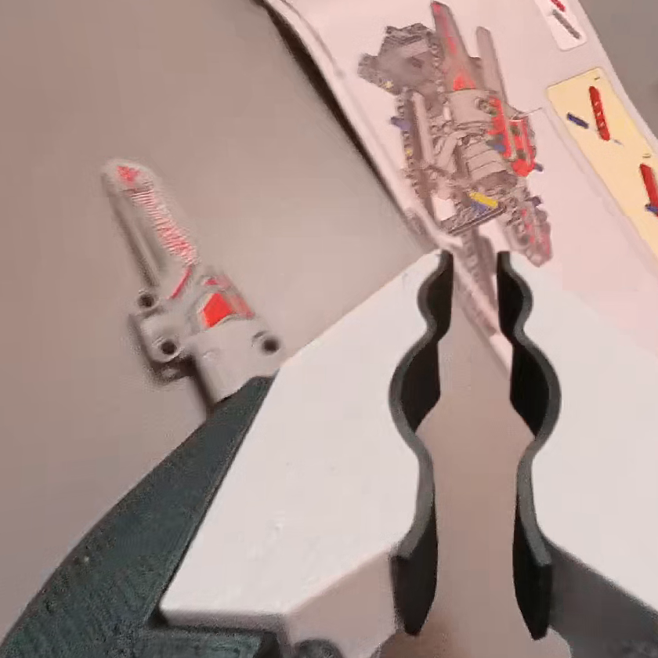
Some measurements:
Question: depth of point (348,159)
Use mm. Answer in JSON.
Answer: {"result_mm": 226}

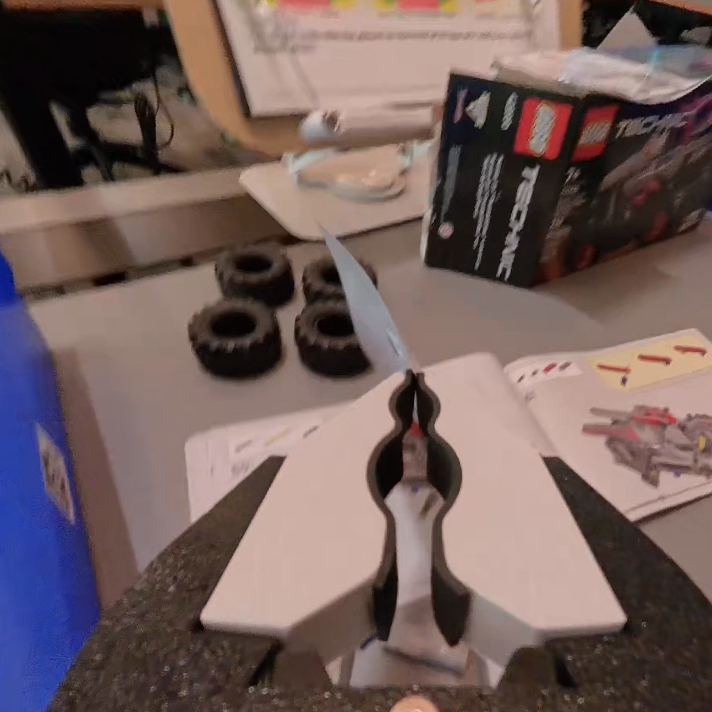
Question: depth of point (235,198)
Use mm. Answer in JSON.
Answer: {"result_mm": 491}

